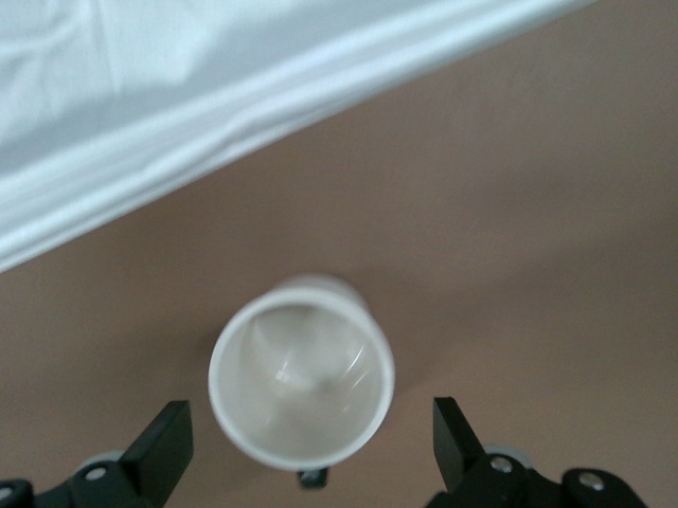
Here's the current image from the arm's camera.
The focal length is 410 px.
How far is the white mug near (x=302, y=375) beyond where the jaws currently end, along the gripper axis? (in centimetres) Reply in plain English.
The approach depth from the fingertips to the white mug near (x=302, y=375) is about 12.1 cm.
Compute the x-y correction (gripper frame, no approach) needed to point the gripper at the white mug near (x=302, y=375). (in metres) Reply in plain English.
The in-plane displacement from the gripper axis to the white mug near (x=302, y=375) amounts to 0.015 m left and 0.039 m down.
